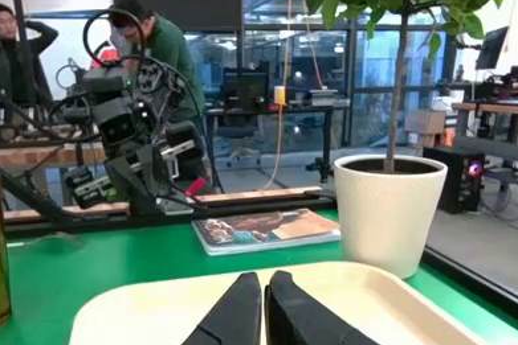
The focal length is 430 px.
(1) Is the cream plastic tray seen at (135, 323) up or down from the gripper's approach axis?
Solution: down
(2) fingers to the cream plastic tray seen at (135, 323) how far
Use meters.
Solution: 0.364 meters
